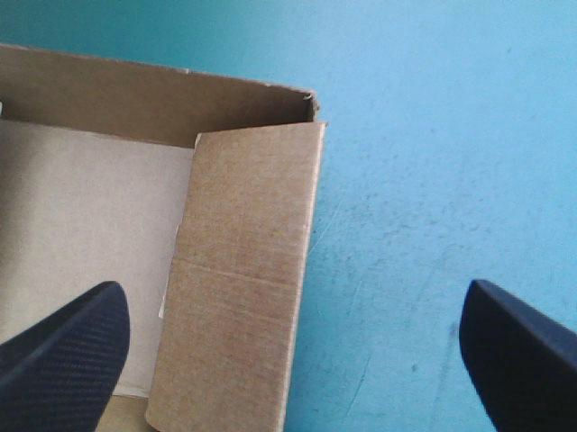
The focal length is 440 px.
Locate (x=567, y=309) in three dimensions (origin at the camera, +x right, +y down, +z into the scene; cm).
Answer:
(20.0, 8.2, 32.1)

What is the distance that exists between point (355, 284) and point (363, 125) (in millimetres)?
121

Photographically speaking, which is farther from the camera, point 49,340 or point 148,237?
point 148,237

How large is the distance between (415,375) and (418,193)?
130 mm

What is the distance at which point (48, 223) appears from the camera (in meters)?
0.332

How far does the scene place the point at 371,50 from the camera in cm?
35.3

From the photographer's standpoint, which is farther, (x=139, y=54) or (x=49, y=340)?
(x=139, y=54)

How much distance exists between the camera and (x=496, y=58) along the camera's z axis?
1.152 feet

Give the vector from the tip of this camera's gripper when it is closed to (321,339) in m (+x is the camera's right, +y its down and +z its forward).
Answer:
(0.023, 0.071, 0.197)

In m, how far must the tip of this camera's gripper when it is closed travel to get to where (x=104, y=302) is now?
0.048

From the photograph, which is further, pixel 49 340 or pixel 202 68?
pixel 202 68

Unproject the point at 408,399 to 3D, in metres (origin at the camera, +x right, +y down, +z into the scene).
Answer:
(0.084, 0.142, 0.312)

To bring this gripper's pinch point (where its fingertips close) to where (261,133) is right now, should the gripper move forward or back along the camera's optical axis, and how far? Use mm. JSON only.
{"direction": "forward", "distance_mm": 111}

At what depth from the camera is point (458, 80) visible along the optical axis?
349mm

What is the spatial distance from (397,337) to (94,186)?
249 millimetres

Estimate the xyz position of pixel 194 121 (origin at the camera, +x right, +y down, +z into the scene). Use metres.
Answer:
(-0.061, -0.048, 0.291)

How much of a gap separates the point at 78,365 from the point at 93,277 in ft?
0.816

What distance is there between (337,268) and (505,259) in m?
0.122

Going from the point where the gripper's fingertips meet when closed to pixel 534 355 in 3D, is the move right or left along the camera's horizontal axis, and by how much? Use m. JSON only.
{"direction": "right", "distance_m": 0.048}

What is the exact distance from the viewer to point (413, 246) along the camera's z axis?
32.9cm

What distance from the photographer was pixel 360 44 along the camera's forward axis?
354mm

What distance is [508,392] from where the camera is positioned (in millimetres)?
100

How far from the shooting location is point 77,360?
96 mm

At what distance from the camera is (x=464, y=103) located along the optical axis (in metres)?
0.346

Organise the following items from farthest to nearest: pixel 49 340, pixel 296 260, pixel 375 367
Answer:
pixel 375 367 → pixel 296 260 → pixel 49 340

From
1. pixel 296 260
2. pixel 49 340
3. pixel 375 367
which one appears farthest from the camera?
pixel 375 367

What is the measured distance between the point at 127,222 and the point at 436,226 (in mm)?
230
